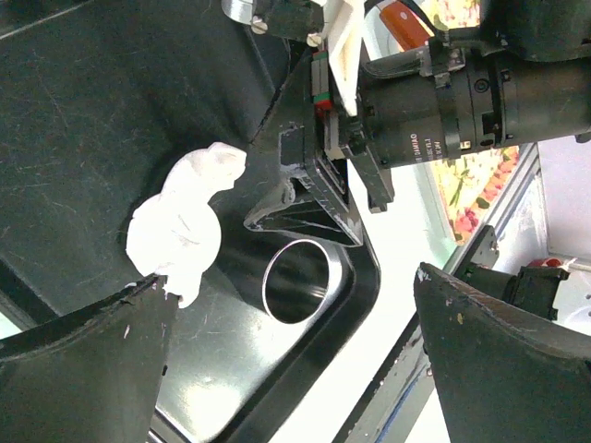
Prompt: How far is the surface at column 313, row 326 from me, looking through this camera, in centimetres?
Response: I'd estimate 38.0 centimetres.

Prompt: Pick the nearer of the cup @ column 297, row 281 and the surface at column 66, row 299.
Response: The surface at column 66, row 299 is closer to the camera.

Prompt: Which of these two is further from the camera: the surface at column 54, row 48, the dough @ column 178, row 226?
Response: I think the dough @ column 178, row 226.

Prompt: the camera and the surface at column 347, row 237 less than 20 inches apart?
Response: Yes

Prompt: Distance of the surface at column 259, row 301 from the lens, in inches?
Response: About 11.9 inches from the camera.

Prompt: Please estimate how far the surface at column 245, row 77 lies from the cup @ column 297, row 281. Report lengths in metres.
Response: Just about 0.168 metres.

